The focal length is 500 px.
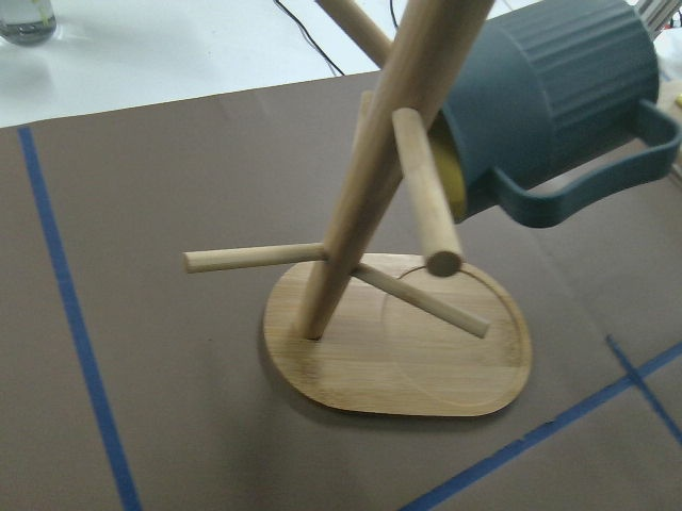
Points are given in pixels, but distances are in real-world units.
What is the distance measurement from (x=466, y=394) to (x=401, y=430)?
5.8cm

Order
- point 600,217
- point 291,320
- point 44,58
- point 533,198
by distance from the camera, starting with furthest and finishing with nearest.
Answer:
1. point 44,58
2. point 600,217
3. point 291,320
4. point 533,198

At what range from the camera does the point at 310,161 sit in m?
0.465

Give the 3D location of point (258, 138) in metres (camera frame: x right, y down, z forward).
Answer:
(-0.078, -0.112, 0.466)

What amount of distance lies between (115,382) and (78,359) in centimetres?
3.1

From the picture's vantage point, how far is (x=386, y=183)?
0.217m

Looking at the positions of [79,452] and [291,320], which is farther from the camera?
[291,320]

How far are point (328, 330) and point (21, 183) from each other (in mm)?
270

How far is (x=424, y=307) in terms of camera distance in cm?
27.9

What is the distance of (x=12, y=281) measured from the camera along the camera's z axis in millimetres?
353

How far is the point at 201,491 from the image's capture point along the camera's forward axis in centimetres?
31.1

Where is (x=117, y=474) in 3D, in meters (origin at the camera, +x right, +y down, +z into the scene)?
(-0.139, 0.134, 0.306)

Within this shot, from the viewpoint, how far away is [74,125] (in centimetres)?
43.0

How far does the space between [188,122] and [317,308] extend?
0.786 ft

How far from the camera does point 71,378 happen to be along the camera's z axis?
0.329 meters

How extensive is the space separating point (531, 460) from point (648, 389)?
13.3 cm

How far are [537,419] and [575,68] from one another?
0.907 feet

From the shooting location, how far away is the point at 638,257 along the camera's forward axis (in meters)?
0.487

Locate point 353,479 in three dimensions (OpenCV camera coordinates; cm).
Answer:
(0.8, 14.8, 33.2)

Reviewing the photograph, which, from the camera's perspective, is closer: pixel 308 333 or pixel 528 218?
pixel 528 218

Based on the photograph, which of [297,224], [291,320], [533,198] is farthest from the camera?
[297,224]

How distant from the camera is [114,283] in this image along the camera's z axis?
1.205ft

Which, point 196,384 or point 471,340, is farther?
point 471,340
